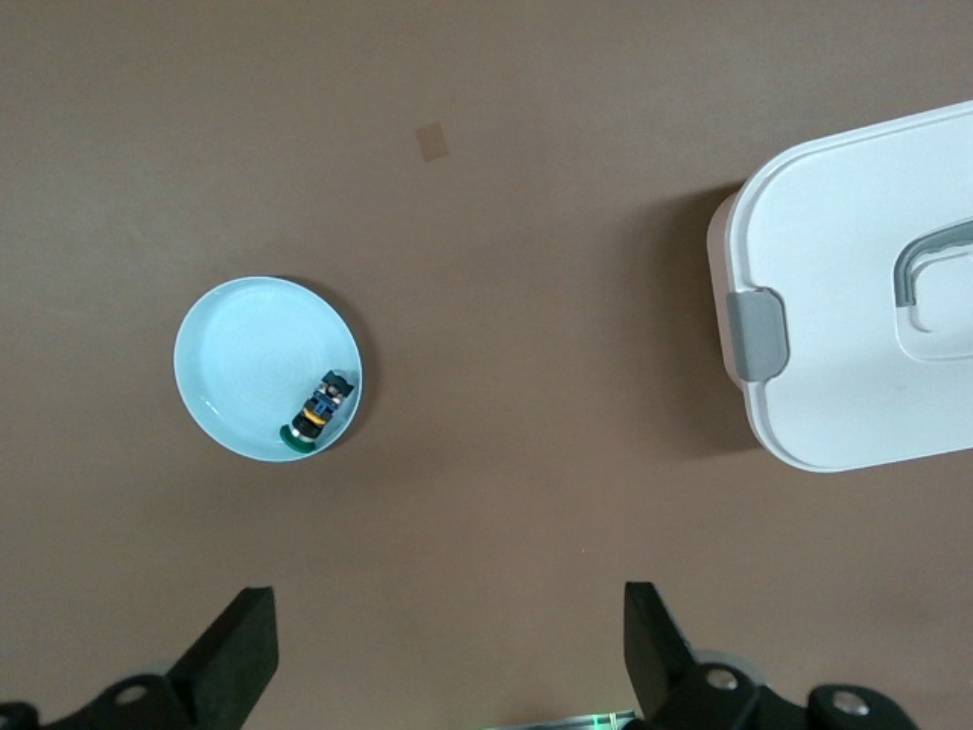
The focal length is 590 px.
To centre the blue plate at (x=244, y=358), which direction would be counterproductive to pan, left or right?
right
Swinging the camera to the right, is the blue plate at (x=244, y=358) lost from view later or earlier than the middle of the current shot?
earlier
